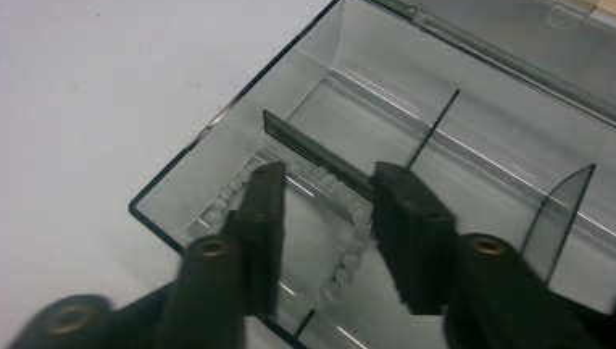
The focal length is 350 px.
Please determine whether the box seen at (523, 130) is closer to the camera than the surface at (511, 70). no
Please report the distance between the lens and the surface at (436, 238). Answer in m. 0.073
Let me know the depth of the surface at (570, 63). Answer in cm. 19.4
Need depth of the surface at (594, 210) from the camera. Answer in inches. 6.1
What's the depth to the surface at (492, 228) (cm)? 15.2
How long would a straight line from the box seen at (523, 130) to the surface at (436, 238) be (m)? 0.110
